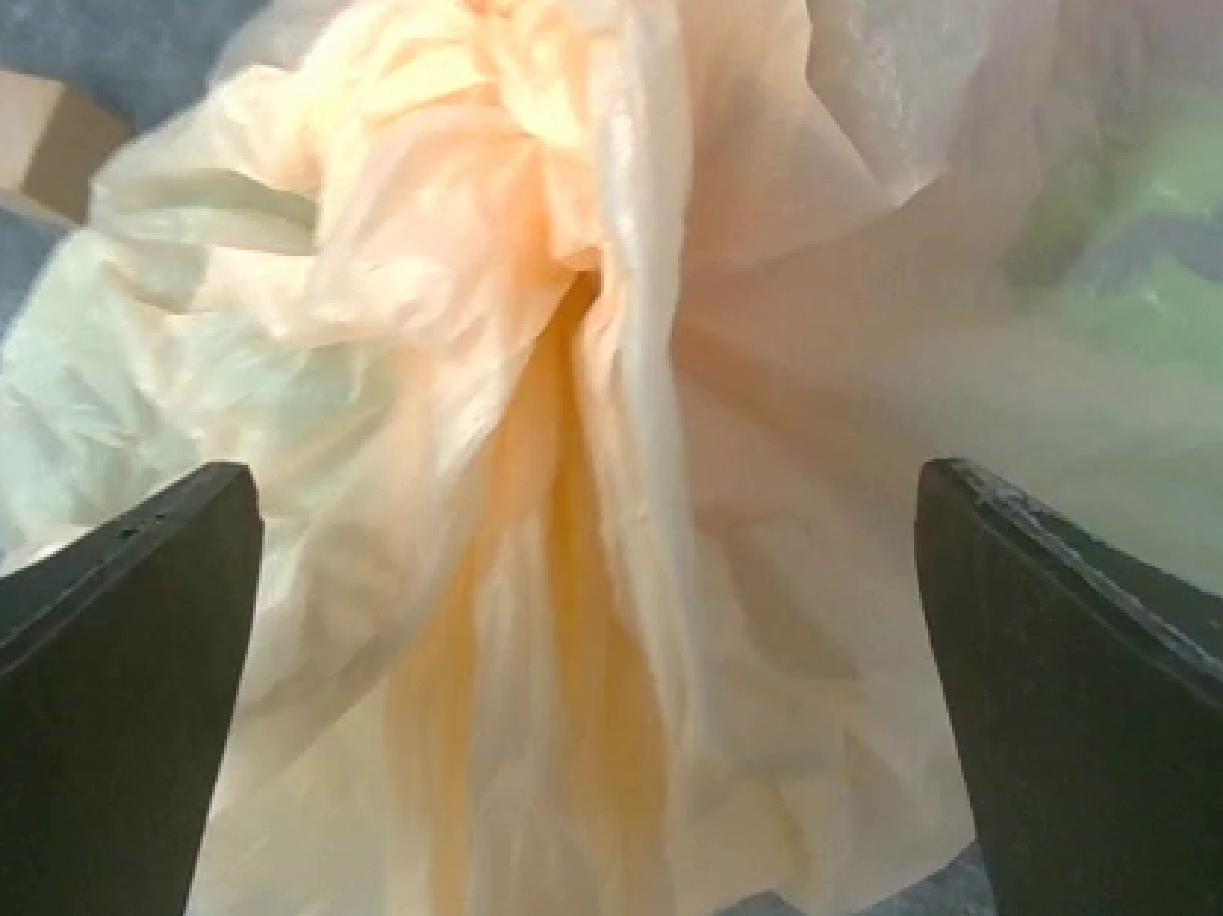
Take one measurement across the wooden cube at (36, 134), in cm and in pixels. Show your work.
Actual span ≈ 3.3 cm
Edge pixels: (2, 203), (62, 84)
Span in the image = √((62 − 2)² + (203 − 84)²) = 133 px
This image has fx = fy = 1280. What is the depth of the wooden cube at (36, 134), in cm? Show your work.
Distance from the camera = focal length × actual span ÷ span in the image = 1280 × 3.3 ÷ 133 = 31.8 cm
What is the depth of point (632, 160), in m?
0.126
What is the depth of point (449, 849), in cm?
14.2
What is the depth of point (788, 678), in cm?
16.1
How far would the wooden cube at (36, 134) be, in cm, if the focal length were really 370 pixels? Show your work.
Distance from the camera = focal length × actual span ÷ span in the image = 370 × 3.3 ÷ 133 = 9.2 cm
